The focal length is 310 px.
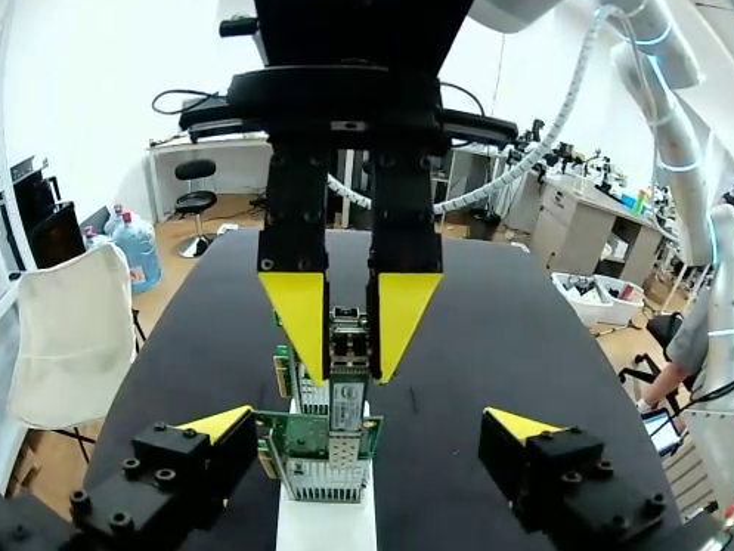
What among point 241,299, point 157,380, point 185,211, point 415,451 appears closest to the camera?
point 415,451

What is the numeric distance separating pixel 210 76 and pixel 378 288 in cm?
328.6

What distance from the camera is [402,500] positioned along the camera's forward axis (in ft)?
0.714

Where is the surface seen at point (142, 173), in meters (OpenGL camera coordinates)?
(-1.888, 0.906, -2.028)

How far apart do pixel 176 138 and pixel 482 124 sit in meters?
3.022

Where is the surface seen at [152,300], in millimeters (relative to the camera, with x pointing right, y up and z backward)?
(-1273, -125, -1527)

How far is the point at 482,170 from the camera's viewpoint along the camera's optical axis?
259.9 cm

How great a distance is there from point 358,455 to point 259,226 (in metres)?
2.475

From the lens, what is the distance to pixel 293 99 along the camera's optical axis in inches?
4.02

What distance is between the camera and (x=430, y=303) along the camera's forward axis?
462 millimetres

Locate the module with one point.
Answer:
(347, 333)

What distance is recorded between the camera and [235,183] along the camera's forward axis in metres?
2.847

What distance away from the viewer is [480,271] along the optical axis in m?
0.559

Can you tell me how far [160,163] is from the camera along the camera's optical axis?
2.198 m

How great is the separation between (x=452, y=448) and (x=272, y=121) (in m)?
0.305

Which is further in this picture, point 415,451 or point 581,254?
point 581,254

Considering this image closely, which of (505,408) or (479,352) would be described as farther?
(479,352)

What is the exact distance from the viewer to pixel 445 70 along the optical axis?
2.334 metres
